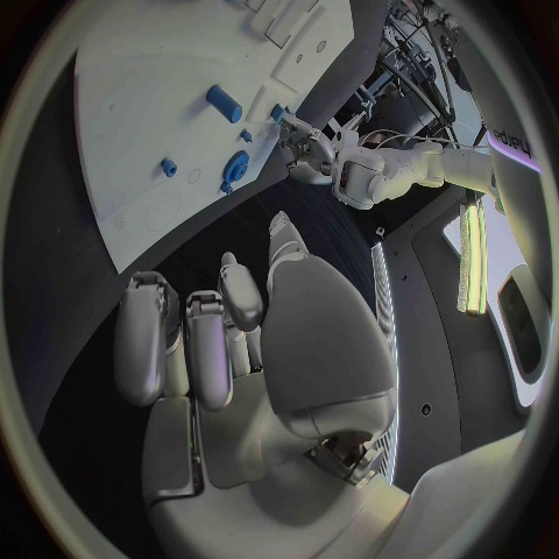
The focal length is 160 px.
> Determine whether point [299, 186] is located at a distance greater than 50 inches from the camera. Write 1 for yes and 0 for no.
1
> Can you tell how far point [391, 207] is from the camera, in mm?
approx. 2102 millimetres
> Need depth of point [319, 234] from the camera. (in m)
approx. 1.516 metres
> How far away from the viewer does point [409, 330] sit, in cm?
approx. 114.8 centimetres
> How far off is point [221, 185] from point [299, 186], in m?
approx. 1.501 metres
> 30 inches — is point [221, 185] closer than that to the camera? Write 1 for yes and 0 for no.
1
